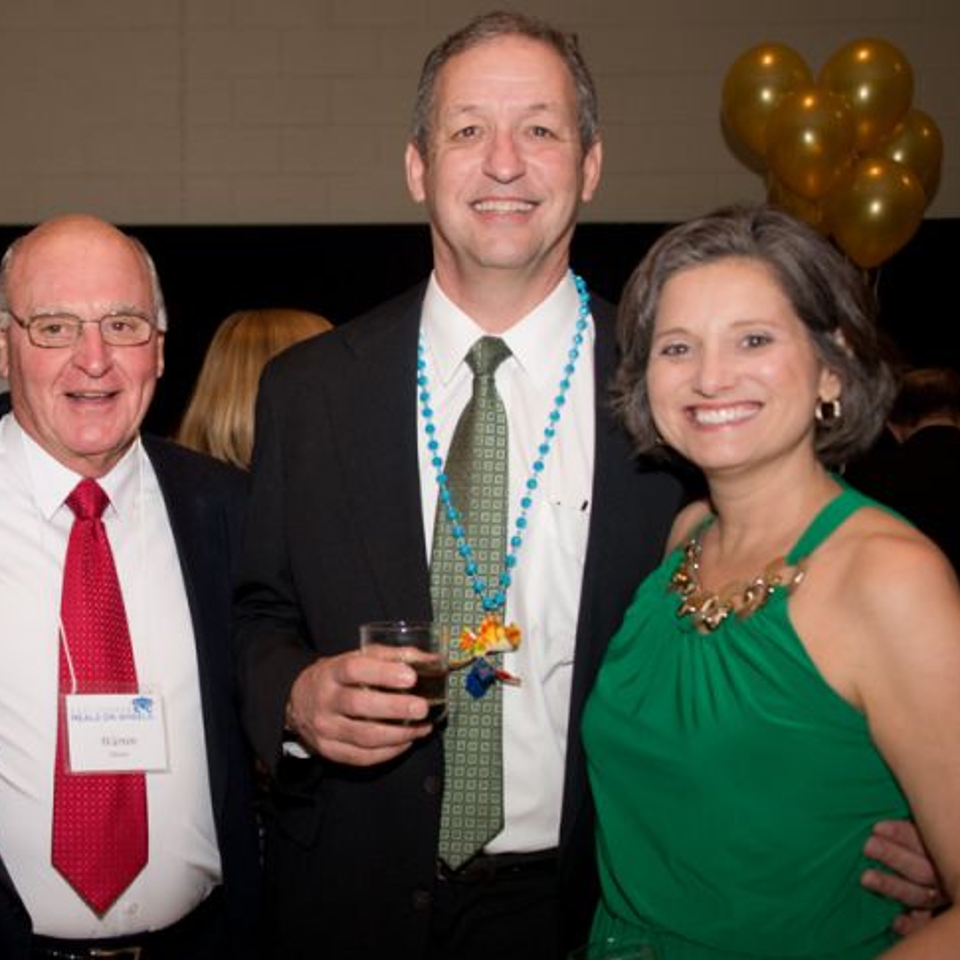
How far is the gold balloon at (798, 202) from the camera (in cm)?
602.3
